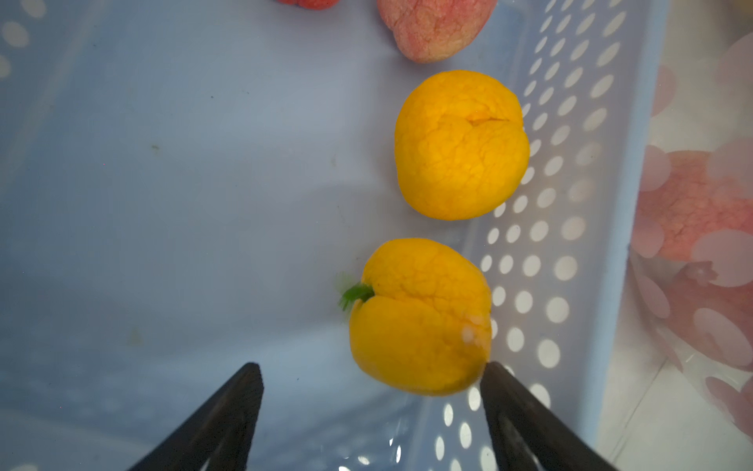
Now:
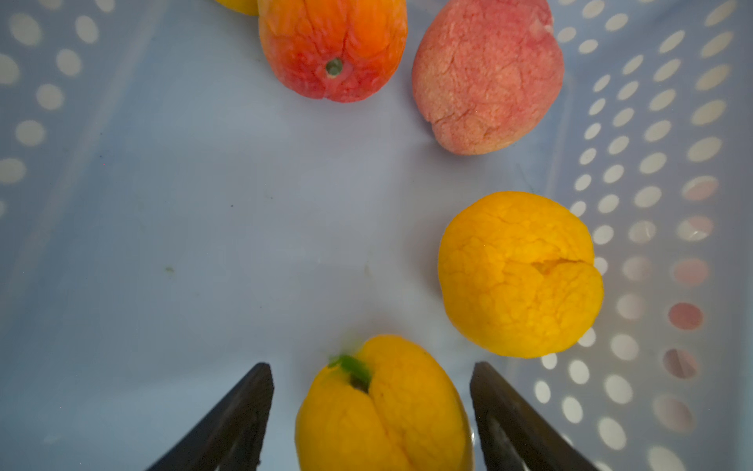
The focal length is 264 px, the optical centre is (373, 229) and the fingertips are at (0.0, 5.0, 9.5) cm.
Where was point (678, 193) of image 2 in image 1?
[594, 65]
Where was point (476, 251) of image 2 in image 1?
[417, 111]
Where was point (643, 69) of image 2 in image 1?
out of view
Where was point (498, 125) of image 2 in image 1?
[444, 15]
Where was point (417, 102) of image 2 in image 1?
[380, 9]
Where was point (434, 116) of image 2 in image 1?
[392, 18]
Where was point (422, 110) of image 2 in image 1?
[383, 15]
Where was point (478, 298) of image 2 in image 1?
[417, 146]
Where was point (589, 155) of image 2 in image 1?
[536, 65]
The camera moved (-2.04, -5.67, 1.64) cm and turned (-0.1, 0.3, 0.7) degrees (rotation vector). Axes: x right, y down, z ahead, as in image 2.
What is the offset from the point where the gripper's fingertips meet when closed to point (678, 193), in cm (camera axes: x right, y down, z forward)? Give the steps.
Match in image 1: (594, 65)
Lens distortion: small
Without the rotation = (594, 65) rotated by (0.1, -0.3, -0.7) degrees = (590, 62)
Shift in y = 62 - 193 = -131 px
Pixels from centre = 62 - 229 = -167 px
Depth = (focal length · move down - pixels from centre · move ahead) / shift = (264 · (-5.67) - (-167) · 1.64) / (-131) = (-1496.88 - (-273.88)) / (-131) = -1223 / (-131) = 9.3 cm
Right of the camera = (x - centre x) · depth / focal length = (678 - 373) · 9.3 / 264 = 10.7 cm
Down from the camera = (y - centre y) · depth / focal length = (193 - 229) · 9.3 / 264 = -1.3 cm
Offset = (right, down, depth) - fingertips = (10.7, -1.3, 9.3) - (0.0, 5.0, 9.5) = (10.7, -6.3, -0.2) cm
Is that point where the fingertips would close? no
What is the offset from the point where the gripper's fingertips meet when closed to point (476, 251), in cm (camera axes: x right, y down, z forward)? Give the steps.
Match in image 1: (417, 111)
Lens distortion: small
Without the rotation = (417, 111) rotated by (0.1, -0.3, -0.7) degrees = (414, 110)
Shift in y = 110 - 251 = -141 px
Pixels from centre = 110 - 229 = -119 px
Depth = (focal length · move down - pixels from centre · move ahead) / shift = (264 · (-5.67) - (-119) · 1.64) / (-141) = (-1496.88 - (-195.16)) / (-141) = -1301.72 / (-141) = 9.2 cm
Right of the camera = (x - centre x) · depth / focal length = (476 - 373) · 9.2 / 264 = 3.6 cm
Down from the camera = (y - centre y) · depth / focal length = (251 - 229) · 9.2 / 264 = 0.8 cm
Offset = (right, down, depth) - fingertips = (3.6, 0.8, 9.2) - (0.0, 5.0, 9.5) = (3.6, -4.2, -0.3) cm
Is that point where the fingertips would close? no
